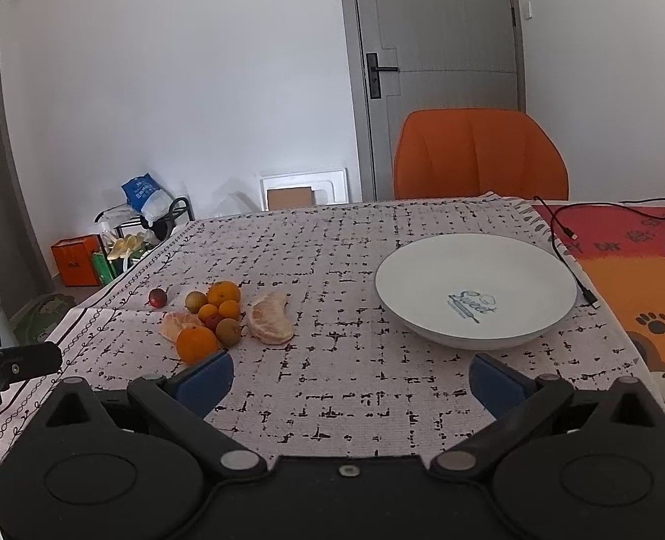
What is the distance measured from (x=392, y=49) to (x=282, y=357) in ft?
5.582

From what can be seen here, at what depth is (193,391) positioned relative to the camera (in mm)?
101

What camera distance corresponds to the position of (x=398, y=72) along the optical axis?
1597 mm

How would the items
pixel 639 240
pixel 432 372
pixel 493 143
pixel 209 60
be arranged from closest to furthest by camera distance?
pixel 432 372 < pixel 639 240 < pixel 493 143 < pixel 209 60

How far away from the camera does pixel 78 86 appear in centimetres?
173.4

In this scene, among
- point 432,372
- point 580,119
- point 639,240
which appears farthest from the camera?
point 580,119

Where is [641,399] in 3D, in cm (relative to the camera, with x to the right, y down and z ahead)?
(7.3, 3.1, 6.1)

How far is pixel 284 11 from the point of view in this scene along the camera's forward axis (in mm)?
1503

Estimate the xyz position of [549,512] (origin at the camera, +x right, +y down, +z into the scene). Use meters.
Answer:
(0.031, 0.035, 0.038)

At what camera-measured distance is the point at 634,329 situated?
0.939ft

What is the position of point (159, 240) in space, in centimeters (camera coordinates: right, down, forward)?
(-102.4, -17.4, 200.8)

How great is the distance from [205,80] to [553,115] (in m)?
1.730

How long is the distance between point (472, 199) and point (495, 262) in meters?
0.283

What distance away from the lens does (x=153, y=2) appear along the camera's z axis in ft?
4.897

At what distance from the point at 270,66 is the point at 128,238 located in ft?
4.387

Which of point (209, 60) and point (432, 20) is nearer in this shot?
point (432, 20)

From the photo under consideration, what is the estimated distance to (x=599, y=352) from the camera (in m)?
0.263

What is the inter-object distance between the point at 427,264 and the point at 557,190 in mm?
634

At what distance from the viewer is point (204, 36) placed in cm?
159.3

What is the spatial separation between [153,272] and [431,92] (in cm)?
159.0

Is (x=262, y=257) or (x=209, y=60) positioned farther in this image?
(x=209, y=60)

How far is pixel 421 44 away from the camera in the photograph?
4.966 feet

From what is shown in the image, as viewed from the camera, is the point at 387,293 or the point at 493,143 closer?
the point at 387,293
